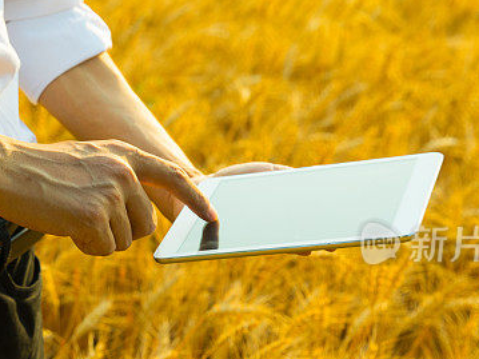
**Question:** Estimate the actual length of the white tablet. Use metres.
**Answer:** The estimate for the length of the white tablet is 0.26m.

